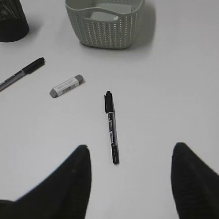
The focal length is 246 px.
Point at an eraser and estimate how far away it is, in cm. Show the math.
Position in the image: (67, 85)
Edges: (50, 95), (83, 77)
Size in the image = √((83 - 50)² + (95 - 77)²) = 38 px
True size ≈ 6.8 cm
Distance = focal length × true size / size in the image = 246 × 6.8 / 38 = 44.0 cm
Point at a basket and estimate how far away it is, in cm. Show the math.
Position in the image: (104, 30)
Edges: (71, 24), (140, 24)
Size in the image = 140 - 71 = 69 px
True size ≈ 13.6 cm
Distance = focal length × true size / size in the image = 246 × 13.6 / 69 = 48.5 cm
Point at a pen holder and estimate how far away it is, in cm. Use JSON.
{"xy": [3, 20], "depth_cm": 49.7}
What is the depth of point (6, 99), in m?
0.43
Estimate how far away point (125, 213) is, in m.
0.32
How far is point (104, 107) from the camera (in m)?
0.43
